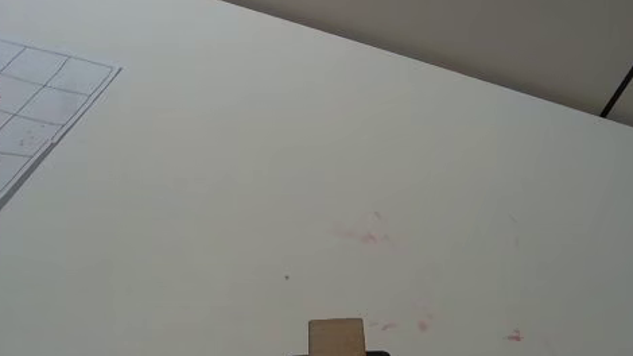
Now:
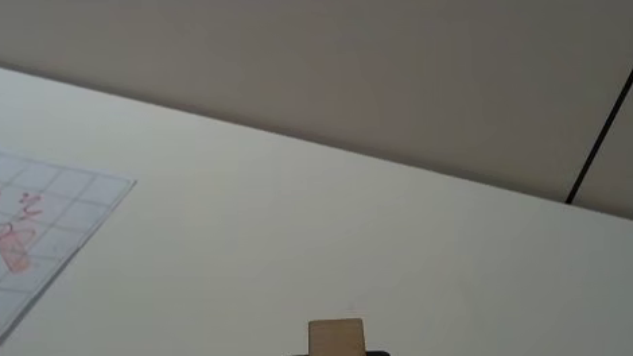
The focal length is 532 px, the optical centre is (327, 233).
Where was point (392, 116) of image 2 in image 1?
[418, 9]
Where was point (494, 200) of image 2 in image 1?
[537, 108]
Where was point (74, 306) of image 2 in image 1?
[50, 214]
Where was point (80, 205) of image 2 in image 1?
[49, 91]
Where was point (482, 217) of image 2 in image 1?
[526, 127]
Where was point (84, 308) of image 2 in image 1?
[63, 215]
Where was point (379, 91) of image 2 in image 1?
out of view
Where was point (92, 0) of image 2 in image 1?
out of view
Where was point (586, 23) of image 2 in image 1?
out of view
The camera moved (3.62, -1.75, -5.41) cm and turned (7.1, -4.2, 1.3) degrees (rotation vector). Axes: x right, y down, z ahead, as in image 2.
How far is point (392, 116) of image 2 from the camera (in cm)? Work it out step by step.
Same point in image 1: (418, 9)
Lens distortion: small
Without the rotation = (418, 9) rotated by (-7.1, 4.2, -1.3) degrees = (450, 78)
Shift in x = 450 - 392 = 58 px
Pixels from centre = 450 - 327 = 123 px
Depth = (focal length * move right - pixels from centre * move ahead) / shift = (532 * 3.62 - 123 * (-5.41)) / 58 = (1925.84 - (-665.43)) / 58 = 2591.27 / 58 = 44.7 cm
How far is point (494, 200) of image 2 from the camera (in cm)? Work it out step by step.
Same point in image 1: (537, 108)
Lens distortion: small
Without the rotation = (537, 108) rotated by (-7.1, 4.2, -1.3) degrees = (576, 168)
Shift in x = 576 - 494 = 82 px
Pixels from centre = 576 - 327 = 249 px
Depth = (focal length * move right - pixels from centre * move ahead) / shift = (532 * 3.62 - 249 * (-5.41)) / 82 = (1925.84 - (-1347.09)) / 82 = 3272.93 / 82 = 39.9 cm
